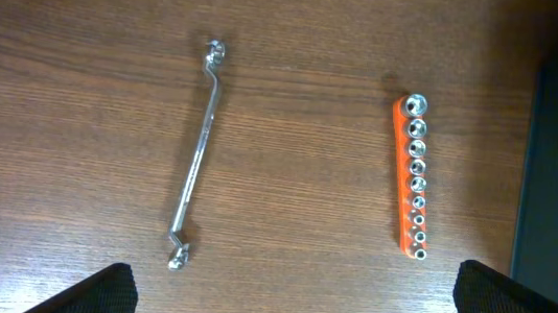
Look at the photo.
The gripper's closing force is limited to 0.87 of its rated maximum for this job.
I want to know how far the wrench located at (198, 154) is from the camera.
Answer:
250 millimetres.
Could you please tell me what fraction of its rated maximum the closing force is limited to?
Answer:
The closing force is limited to 0.87 of its rated maximum.
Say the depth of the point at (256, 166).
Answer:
253 millimetres.
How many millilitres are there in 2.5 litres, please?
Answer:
2,500 millilitres
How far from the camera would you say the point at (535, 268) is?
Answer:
238 millimetres.
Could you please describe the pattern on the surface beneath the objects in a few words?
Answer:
Brown wood grain
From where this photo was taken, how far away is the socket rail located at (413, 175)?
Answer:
241 millimetres.
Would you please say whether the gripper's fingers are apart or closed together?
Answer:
Apart
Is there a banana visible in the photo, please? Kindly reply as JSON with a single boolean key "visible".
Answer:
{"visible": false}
